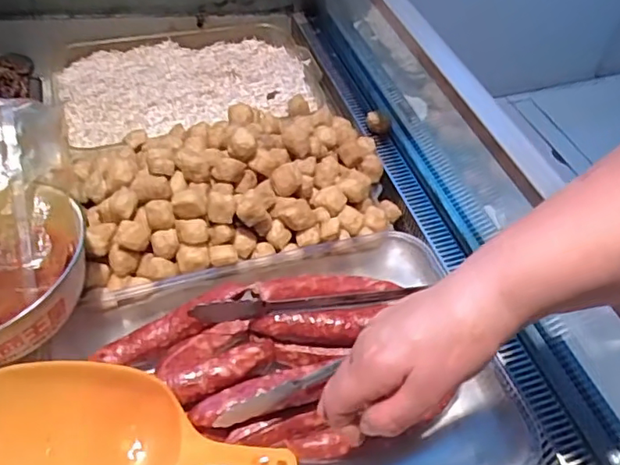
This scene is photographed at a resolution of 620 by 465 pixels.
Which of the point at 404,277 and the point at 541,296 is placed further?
the point at 404,277

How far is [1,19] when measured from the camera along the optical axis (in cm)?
80.9

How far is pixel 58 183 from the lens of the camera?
1.934 feet

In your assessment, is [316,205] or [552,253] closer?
[552,253]

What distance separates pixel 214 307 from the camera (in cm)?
55.5

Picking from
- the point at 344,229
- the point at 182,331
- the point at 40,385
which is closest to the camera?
the point at 40,385

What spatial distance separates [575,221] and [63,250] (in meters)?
0.437

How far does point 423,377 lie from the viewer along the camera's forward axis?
35.2 cm

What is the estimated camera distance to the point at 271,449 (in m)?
0.521

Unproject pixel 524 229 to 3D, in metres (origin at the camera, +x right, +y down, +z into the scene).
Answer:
(0.139, -0.002, 0.373)

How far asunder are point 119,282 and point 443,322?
377 millimetres

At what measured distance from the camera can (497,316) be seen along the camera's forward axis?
35.1 cm

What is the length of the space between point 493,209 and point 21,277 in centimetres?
53.3

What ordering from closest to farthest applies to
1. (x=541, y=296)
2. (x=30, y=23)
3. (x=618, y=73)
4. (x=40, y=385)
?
(x=541, y=296), (x=40, y=385), (x=30, y=23), (x=618, y=73)

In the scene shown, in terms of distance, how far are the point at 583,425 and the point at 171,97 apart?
2.110 feet

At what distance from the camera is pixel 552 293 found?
1.139ft

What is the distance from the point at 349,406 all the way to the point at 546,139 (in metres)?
1.778

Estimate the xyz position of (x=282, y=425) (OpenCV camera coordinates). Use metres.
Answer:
(-0.026, 0.181, 0.540)

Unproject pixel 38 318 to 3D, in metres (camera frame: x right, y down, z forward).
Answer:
(-0.231, 0.073, 0.491)

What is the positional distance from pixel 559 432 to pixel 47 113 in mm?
571

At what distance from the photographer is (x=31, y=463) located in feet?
1.472

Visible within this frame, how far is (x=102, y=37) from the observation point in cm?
86.9

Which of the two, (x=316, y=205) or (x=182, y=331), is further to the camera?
(x=316, y=205)
